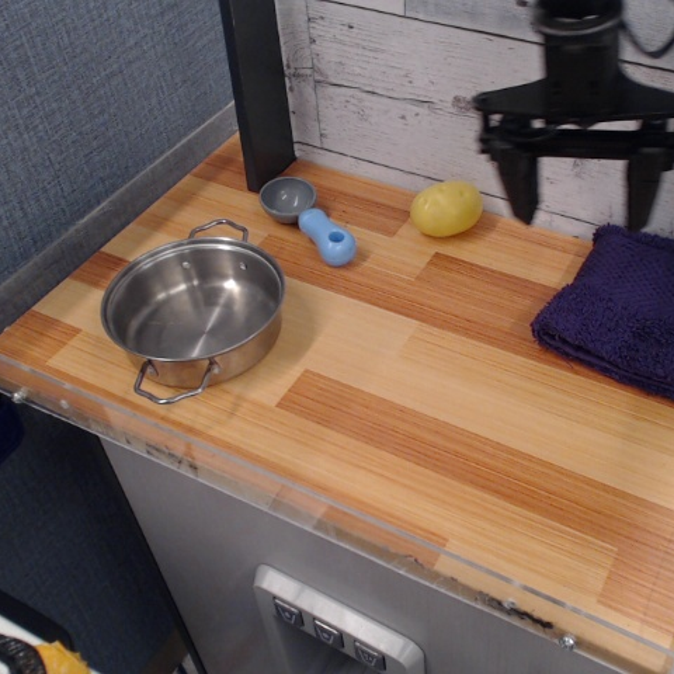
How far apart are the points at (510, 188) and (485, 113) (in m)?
0.04
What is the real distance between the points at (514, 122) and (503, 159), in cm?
1.8
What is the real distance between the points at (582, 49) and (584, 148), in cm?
5.6
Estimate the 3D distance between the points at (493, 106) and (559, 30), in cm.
5.8
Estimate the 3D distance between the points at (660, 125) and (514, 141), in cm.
6.8
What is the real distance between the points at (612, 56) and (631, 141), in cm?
4.1
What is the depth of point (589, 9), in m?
0.35
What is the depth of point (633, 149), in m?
0.40
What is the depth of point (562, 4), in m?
0.35
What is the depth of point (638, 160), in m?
0.40
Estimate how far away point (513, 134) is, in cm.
41.4
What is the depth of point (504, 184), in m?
0.43
